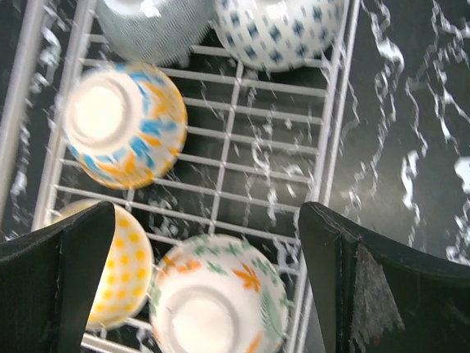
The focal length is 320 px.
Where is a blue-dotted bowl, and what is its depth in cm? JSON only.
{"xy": [278, 17], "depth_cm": 24.9}
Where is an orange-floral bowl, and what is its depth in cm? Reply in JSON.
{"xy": [219, 303], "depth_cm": 23.1}
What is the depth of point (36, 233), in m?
0.100
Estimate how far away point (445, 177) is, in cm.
29.7
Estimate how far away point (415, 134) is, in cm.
30.6
